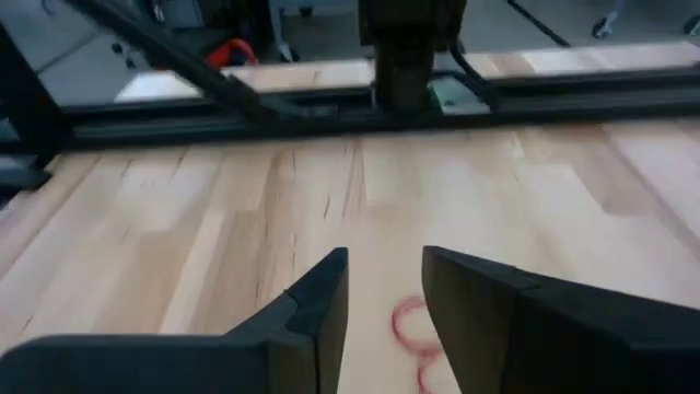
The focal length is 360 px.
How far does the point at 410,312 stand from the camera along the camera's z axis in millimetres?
213

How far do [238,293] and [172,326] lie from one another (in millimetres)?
43

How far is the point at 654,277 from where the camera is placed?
219mm

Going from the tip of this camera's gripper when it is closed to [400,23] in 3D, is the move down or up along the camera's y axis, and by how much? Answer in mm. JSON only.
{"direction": "up", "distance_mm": 156}

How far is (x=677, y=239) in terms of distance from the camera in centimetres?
24.0

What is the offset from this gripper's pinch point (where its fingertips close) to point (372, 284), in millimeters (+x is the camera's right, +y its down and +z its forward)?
(3, 37, 120)

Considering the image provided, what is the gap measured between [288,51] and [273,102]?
2045 millimetres

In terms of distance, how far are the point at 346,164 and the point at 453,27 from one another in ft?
0.476

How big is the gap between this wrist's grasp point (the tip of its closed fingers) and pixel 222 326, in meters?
0.149

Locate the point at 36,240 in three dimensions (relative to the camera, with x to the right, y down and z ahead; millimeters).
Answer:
(-248, 33, 276)

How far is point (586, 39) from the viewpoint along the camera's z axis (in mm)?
2320

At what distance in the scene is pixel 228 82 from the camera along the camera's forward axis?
319 mm

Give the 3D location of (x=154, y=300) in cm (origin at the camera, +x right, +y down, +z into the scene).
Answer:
(-12.8, 6.7, 23.0)

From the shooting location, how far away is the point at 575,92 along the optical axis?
14.85 inches

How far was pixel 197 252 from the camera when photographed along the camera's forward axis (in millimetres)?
258

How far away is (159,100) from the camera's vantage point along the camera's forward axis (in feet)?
1.290

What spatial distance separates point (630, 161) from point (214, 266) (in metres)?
0.349

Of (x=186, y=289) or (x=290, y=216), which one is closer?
(x=186, y=289)

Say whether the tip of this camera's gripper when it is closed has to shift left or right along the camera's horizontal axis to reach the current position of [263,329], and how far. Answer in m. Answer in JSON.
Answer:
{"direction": "left", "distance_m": 0.026}

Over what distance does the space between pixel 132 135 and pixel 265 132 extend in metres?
0.136

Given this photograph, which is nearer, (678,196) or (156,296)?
(156,296)

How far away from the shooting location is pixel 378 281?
0.230m

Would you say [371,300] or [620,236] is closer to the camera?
[371,300]

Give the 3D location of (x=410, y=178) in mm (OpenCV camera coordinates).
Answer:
(51, -17, 303)

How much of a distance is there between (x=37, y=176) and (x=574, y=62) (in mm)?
608

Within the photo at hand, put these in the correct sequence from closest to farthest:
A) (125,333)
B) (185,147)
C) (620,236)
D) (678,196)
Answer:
(125,333) < (620,236) < (678,196) < (185,147)

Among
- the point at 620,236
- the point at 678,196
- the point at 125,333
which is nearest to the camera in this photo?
the point at 125,333
